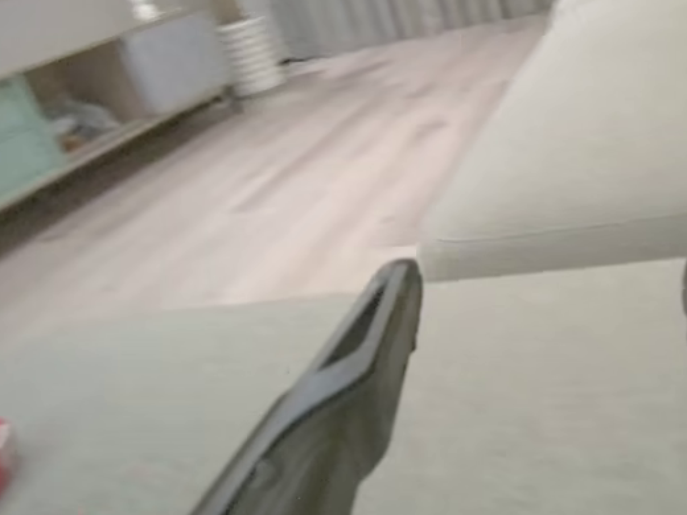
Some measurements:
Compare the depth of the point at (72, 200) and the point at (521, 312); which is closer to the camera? Pretty sure it's the point at (521, 312).
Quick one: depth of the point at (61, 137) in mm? It's 2723 mm away.
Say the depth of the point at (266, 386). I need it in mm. Somewhere near 439 mm.
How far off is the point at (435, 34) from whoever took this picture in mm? Roughly 3694 mm.
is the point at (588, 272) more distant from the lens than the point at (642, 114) nope
